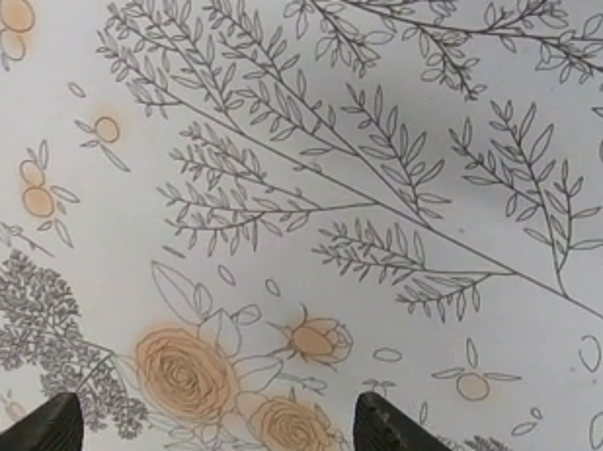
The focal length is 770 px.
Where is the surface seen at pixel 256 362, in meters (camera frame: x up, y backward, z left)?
(-0.045, -0.247, 0.015)

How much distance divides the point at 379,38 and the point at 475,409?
0.355 ft

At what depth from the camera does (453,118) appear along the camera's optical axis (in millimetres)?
195

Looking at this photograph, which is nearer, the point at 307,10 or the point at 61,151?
the point at 307,10

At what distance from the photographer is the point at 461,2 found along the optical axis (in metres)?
0.185

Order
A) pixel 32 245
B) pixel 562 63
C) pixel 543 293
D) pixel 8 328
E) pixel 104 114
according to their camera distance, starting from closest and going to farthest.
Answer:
pixel 562 63 < pixel 543 293 < pixel 104 114 < pixel 32 245 < pixel 8 328

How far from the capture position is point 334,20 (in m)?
0.196

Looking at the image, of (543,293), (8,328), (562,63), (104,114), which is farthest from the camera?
(8,328)

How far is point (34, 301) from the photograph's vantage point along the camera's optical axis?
0.273 meters

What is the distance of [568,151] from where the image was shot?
0.619ft

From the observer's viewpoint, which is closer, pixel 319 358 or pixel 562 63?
pixel 562 63

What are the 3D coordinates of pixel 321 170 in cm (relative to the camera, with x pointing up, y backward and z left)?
(1.4, -21.3, -0.5)

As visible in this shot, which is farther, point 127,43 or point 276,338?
point 276,338

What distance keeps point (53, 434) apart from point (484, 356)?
0.444ft

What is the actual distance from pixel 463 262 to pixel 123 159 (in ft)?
0.344

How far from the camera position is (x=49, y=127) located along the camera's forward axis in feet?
0.786

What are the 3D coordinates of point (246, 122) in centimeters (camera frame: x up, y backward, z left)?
(2.8, -21.5, 1.5)

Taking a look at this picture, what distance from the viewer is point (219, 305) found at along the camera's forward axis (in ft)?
0.799

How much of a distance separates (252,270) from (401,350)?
0.050 metres

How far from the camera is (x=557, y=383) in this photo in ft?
0.698

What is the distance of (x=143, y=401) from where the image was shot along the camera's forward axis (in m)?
0.273

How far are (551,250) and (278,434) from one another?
0.111m

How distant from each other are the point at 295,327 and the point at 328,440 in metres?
0.043
